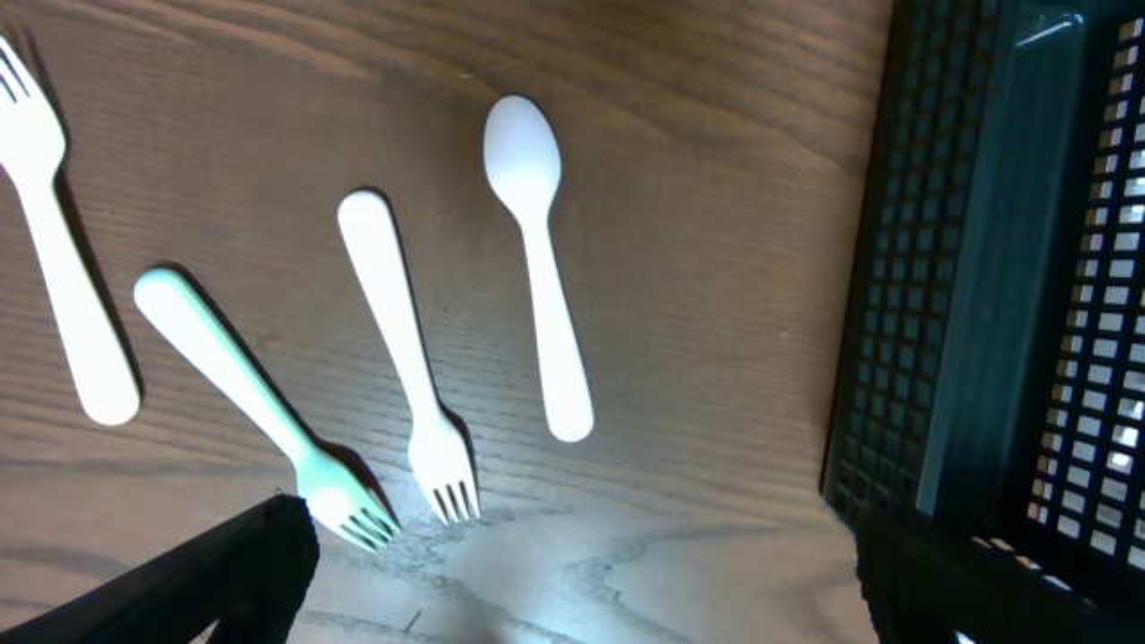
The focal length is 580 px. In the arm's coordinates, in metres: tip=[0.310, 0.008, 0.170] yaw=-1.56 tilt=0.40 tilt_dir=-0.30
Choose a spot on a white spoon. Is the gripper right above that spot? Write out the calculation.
White spoon: at (523, 154)
Spot straight below the gripper: (525, 364)
Gap right in the picture ~ -0.002 m
Gap up in the picture ~ 0.096 m
Picture right, in the arm's axes = (cos(yaw), sin(yaw)) = (cos(-1.56), sin(-1.56)) = (0.011, -1.000)
Picture up, in the arm's axes = (-sin(yaw), cos(yaw)) = (1.000, 0.011)
Move = gap right * picture right + gap up * picture up = -0.002 * (0.011, -1.000) + 0.096 * (1.000, 0.011) = (0.096, 0.003) m
Goal = tip + move = (0.310, 0.008) + (0.096, 0.003) = (0.406, 0.011) m
Distance to move = sqrt(0.096**2 + 0.003**2) = 0.096 m
Lined up (within 0.02 m)? 0.096 >= 0.02, so no
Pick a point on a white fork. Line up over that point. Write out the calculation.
White fork: at (439, 455)
Spot straight below the gripper: (525, 364)
Gap right in the picture ~ -0.039 m
Gap up in the picture ~ -0.043 m
Picture right, in the arm's axes = (cos(yaw), sin(yaw)) = (cos(-1.56), sin(-1.56)) = (0.011, -1.000)
Picture up, in the arm's axes = (-sin(yaw), cos(yaw)) = (1.000, 0.011)
Move = gap right * picture right + gap up * picture up = -0.039 * (0.011, -1.000) + (-0.043) * (1.000, 0.011) = (-0.043, 0.039) m
Goal = tip + move = (0.310, 0.008) + (-0.043, 0.039) = (0.267, 0.047) m
Distance to move = sqrt((-0.043)**2 + 0.039**2) = 0.058 m
Lined up before moving (within 0.02 m)? 0.058 >= 0.02, so no
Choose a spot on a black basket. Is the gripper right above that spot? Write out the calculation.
Black basket: at (988, 426)
Spot straight below the gripper: (525, 364)
Gap right in the picture ~ 0.242 m
Gap up in the picture ~ -0.033 m
Picture right, in the arm's axes = (cos(yaw), sin(yaw)) = (cos(-1.56), sin(-1.56)) = (0.011, -1.000)
Picture up, in the arm's axes = (-sin(yaw), cos(yaw)) = (1.000, 0.011)
Move = gap right * picture right + gap up * picture up = 0.242 * (0.011, -1.000) + (-0.033) * (1.000, 0.011) = (-0.030, -0.242) m
Goal = tip + move = (0.310, 0.008) + (-0.030, -0.242) = (0.280, -0.234) m
Distance to move = sqrt((-0.030)**2 + (-0.242)**2) = 0.244 m
Lined up (within 0.02 m)? 0.244 >= 0.02, so no
